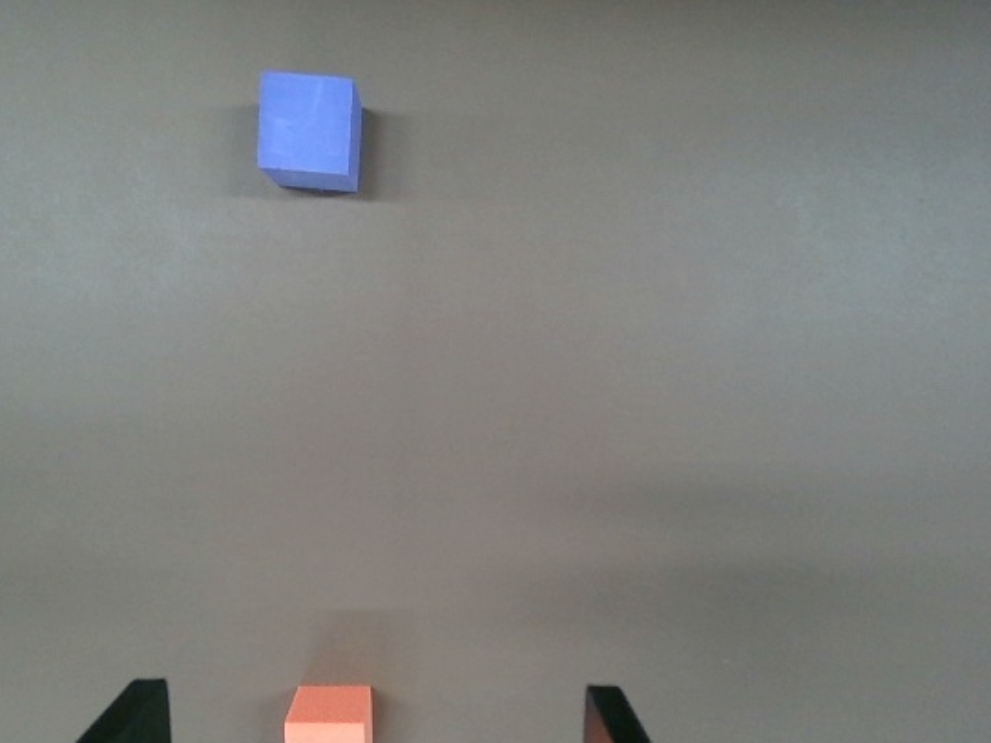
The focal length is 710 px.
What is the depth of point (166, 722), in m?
0.159
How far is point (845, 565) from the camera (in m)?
0.569
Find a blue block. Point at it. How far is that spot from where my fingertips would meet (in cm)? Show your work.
Where the fingertips would meet: at (383, 698), depth ≈ 16.4 cm
Blue block: at (309, 114), depth ≈ 45.7 cm
Ahead = object depth - fingertip depth = 45.7 - 16.4 = 29.3 cm
Right of the fingertips ≈ -6.8 cm
Down from the fingertips ≈ -27.2 cm
Straight-line distance = √(ahead² + right² + down²) = √(29.3² + (-6.8)² + (-27.2)²) = 40.6 cm
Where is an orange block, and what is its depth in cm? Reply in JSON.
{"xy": [329, 716], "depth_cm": 53.9}
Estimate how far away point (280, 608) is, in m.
0.570
